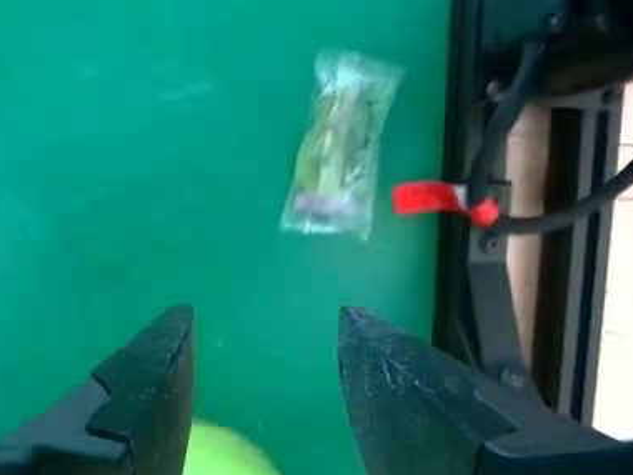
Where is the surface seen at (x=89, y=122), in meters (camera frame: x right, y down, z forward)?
(-0.096, -0.049, 0.218)

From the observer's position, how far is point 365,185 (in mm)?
250

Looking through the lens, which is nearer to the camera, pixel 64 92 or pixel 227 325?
pixel 64 92

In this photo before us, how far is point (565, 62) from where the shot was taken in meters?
0.227

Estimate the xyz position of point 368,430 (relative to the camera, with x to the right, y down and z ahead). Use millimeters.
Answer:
(8, 32, 92)

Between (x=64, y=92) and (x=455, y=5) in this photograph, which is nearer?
(x=64, y=92)

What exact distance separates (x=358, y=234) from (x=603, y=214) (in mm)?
113

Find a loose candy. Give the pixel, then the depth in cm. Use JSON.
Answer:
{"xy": [333, 167], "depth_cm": 24.6}

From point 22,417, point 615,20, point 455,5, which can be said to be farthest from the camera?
point 455,5

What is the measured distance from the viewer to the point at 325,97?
24.3 cm

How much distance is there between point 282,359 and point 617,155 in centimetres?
17.7

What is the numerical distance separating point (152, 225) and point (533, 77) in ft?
0.542

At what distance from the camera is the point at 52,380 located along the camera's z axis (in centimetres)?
22.6

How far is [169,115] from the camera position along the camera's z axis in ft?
0.743

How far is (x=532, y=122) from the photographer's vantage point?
0.275 metres

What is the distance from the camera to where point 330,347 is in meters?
0.260

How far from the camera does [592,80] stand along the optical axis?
22.5 centimetres

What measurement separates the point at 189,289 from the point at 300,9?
0.131 m
